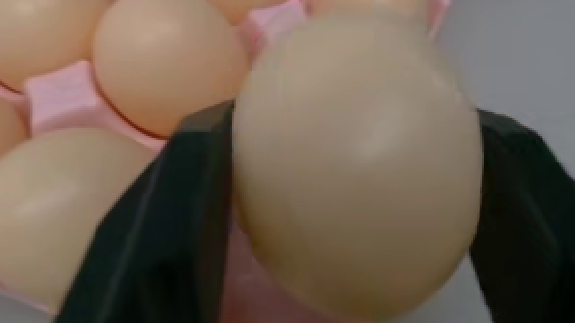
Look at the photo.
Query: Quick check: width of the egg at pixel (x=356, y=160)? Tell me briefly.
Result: About 3.9 centimeters.
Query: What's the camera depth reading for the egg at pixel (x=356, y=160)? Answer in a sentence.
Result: It's about 7.1 centimeters away.
